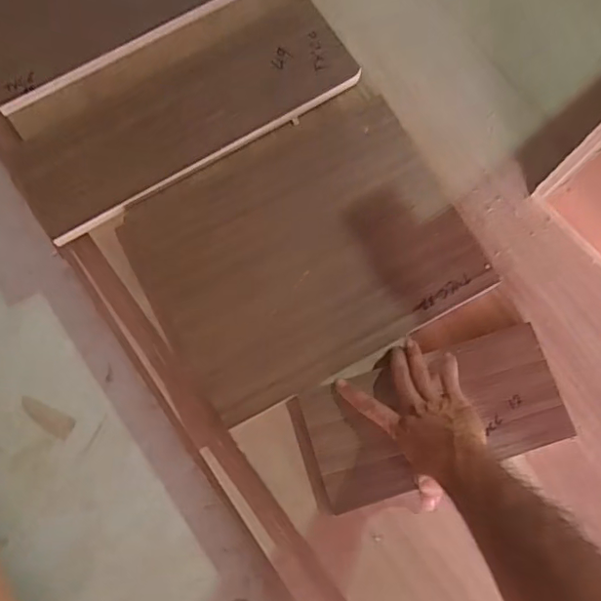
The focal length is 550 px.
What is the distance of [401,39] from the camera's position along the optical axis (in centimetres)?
77.4

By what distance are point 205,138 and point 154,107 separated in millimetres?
83

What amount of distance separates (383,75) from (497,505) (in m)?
0.583

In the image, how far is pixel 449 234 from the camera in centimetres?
69.8

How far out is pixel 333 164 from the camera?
27.85 inches

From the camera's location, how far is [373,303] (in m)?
0.677

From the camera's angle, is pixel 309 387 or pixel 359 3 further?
pixel 359 3

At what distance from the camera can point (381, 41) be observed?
0.772 meters

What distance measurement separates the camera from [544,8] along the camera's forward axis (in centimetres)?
80.3

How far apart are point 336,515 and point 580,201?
0.477 meters

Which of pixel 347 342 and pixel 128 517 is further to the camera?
pixel 128 517

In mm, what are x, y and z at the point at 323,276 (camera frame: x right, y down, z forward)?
(29, -30, 688)

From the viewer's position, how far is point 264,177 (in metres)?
0.709

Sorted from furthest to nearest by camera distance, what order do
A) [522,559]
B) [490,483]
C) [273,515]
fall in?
[273,515] → [490,483] → [522,559]

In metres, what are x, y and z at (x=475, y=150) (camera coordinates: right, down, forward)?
(0.238, -0.203, 0.744)

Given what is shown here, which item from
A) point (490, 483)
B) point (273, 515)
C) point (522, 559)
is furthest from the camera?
point (273, 515)

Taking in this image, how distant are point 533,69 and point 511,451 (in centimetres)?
52.9

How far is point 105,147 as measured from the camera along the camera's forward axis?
72.0 cm

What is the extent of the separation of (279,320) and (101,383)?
0.315 metres

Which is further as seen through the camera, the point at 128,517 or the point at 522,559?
the point at 128,517

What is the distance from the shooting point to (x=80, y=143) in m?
0.718

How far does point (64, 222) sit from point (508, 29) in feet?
2.214

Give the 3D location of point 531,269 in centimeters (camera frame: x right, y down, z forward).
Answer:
(30.2, -4.0, 71.8)
